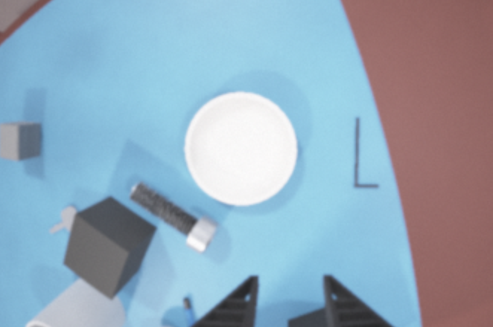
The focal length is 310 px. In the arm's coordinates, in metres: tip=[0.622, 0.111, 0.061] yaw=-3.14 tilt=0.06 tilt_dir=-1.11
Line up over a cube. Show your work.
Cube: pixel (107, 245)
Going straight down, the gripper lands at: (294, 188)
Offset right in the picture: about -0.141 m
Offset up in the picture: about -0.032 m
Picture right, in the arm's axes = (cos(yaw), sin(yaw)) = (cos(-3.14), sin(-3.14)) = (-1.000, -0.002)
Picture up, in the arm's axes = (-sin(yaw), cos(yaw)) = (0.002, -1.000)
Move = offset right * picture right + offset up * picture up = -0.141 * (-1.000, -0.002) + (-0.032) * (0.002, -1.000) = (0.141, 0.032) m
Target = tip + move = (0.622, 0.111) + (0.141, 0.032) = (0.763, 0.143) m
Length of the move = sqrt(0.141^2 + 0.032^2) = 0.145 m
Already lined up (within 0.02 m)? 0.145 >= 0.02, so no
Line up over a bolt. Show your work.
Bolt: pixel (176, 217)
Going straight down, the gripper lands at: (294, 188)
Offset right in the picture: about -0.093 m
Offset up in the picture: about -0.019 m
Picture right, in the arm's axes = (cos(yaw), sin(yaw)) = (cos(-3.14), sin(-3.14)) = (-1.000, -0.002)
Picture up, in the arm's axes = (-sin(yaw), cos(yaw)) = (0.002, -1.000)
Move = offset right * picture right + offset up * picture up = -0.093 * (-1.000, -0.002) + (-0.019) * (0.002, -1.000) = (0.093, 0.019) m
Target = tip + move = (0.622, 0.111) + (0.093, 0.019) = (0.715, 0.130) m
Length of the move = sqrt(0.093^2 + 0.019^2) = 0.095 m
Already lined up (within 0.02 m)? 0.095 >= 0.02, so no
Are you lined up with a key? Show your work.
Key: pixel (66, 219)
Going straight down, the gripper lands at: (294, 188)
Offset right in the picture: about -0.232 m
Offset up in the picture: about -0.031 m
Picture right, in the arm's axes = (cos(yaw), sin(yaw)) = (cos(-3.14), sin(-3.14)) = (-1.000, -0.002)
Picture up, in the arm's axes = (-sin(yaw), cos(yaw)) = (0.002, -1.000)
Move = offset right * picture right + offset up * picture up = -0.232 * (-1.000, -0.002) + (-0.031) * (0.002, -1.000) = (0.232, 0.031) m
Target = tip + move = (0.622, 0.111) + (0.232, 0.031) = (0.854, 0.142) m
Length of the move = sqrt(0.232^2 + 0.031^2) = 0.234 m
Lined up (within 0.02 m)? 0.234 >= 0.02, so no
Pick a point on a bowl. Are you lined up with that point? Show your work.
Bowl: pixel (240, 149)
Going straight down, the gripper lands at: (294, 188)
Offset right in the picture: about -0.042 m
Offset up in the picture: about 0.032 m
Picture right, in the arm's axes = (cos(yaw), sin(yaw)) = (cos(-3.14), sin(-3.14)) = (-1.000, -0.002)
Picture up, in the arm's axes = (-sin(yaw), cos(yaw)) = (0.002, -1.000)
Move = offset right * picture right + offset up * picture up = -0.042 * (-1.000, -0.002) + 0.032 * (0.002, -1.000) = (0.042, -0.032) m
Target = tip + move = (0.622, 0.111) + (0.042, -0.032) = (0.664, 0.079) m
Length of the move = sqrt(0.042^2 + (-0.032)^2) = 0.053 m
Lined up (within 0.02 m)? 0.053 >= 0.02, so no
